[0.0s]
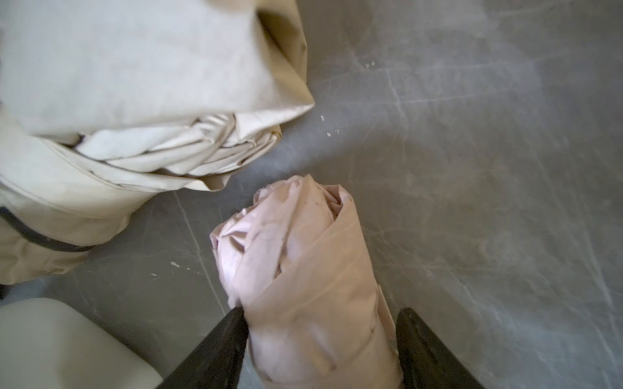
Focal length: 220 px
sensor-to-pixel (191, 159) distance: 8.6 cm
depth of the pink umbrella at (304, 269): 7.8 cm
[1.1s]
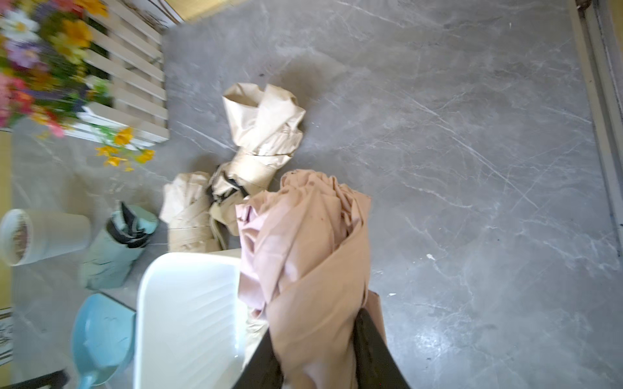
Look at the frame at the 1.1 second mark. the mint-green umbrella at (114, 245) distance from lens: 37.3 cm
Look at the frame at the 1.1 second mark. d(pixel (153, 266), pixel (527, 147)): 43.7 cm
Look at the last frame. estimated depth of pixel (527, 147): 25.7 cm
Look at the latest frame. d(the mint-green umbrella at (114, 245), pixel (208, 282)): 22.6 cm
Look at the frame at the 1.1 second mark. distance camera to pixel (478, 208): 26.8 cm
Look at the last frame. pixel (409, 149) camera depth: 29.5 cm
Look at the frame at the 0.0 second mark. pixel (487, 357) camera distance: 12.3 cm
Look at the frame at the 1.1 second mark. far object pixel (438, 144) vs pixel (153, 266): pixel (438, 144)
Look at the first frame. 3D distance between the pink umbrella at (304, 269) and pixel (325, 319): 1.7 cm
